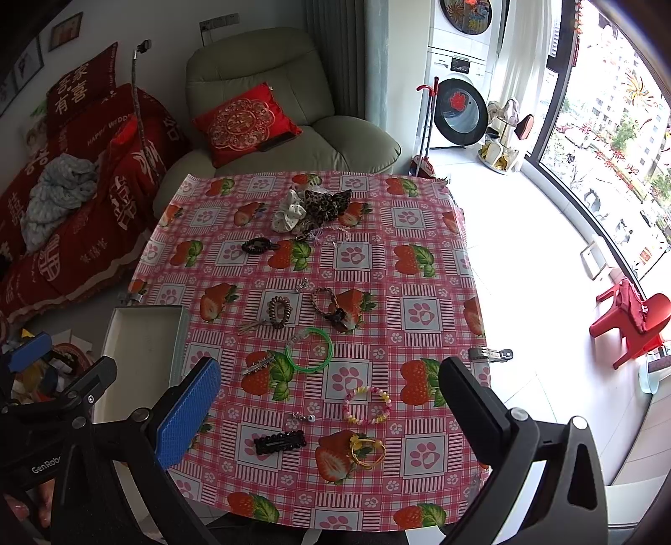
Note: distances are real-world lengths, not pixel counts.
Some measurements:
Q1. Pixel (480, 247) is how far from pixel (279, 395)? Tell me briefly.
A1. The estimated distance from pixel (480, 247) to pixel (279, 395) is 1357 mm.

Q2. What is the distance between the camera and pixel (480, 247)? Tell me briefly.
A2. Pixel (480, 247) is at a depth of 1276 mm.

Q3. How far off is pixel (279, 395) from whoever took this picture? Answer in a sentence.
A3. From the look of it, pixel (279, 395) is 377 mm from the camera.

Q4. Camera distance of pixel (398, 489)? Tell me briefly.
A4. Pixel (398, 489) has a depth from the camera of 287 mm.

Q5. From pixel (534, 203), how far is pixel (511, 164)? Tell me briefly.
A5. distance from pixel (534, 203) to pixel (511, 164) is roughly 394 mm

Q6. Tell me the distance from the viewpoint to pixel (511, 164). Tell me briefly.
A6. In camera coordinates, pixel (511, 164) has a depth of 1595 mm.

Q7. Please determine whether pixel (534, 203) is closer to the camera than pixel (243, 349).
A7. No.

